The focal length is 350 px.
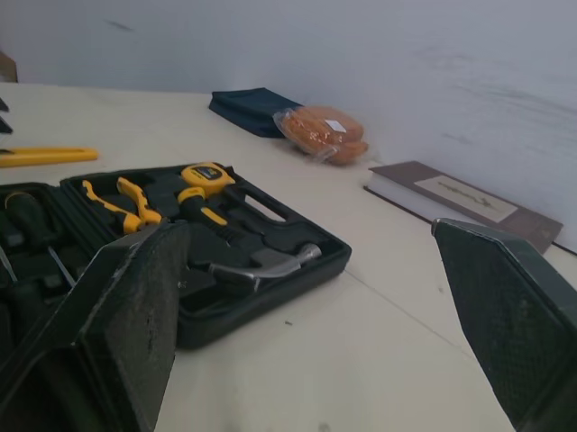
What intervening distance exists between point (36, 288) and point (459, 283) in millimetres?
243

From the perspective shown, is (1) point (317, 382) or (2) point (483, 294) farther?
(1) point (317, 382)

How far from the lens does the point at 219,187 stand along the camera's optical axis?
396 mm

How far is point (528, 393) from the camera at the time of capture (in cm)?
6.3

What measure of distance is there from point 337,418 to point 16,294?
0.207 metres

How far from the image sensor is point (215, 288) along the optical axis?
0.254m

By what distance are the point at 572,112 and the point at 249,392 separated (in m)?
0.616

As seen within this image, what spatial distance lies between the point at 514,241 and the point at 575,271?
0.560m

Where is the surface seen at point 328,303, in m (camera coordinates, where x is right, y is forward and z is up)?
(0.035, 0.303, -0.077)

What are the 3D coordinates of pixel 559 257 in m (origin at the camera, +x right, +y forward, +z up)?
(0.406, 0.517, -0.065)

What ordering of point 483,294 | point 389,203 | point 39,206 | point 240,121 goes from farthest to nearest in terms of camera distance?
point 240,121 > point 389,203 > point 39,206 > point 483,294

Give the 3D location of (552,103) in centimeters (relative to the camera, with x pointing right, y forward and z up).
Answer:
(41.4, 54.3, 17.3)

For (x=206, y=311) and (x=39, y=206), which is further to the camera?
(x=39, y=206)

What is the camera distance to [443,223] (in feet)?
0.311

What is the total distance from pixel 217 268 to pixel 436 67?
1.943ft

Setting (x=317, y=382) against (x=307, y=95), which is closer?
(x=317, y=382)

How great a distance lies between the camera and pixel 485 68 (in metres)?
0.597

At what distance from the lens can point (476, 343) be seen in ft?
0.258

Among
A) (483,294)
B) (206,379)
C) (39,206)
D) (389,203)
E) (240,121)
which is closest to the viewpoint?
(483,294)

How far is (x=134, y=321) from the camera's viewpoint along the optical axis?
0.204 feet

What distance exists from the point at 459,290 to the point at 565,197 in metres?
0.610

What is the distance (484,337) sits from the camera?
2.96 inches

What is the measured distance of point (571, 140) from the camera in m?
0.534
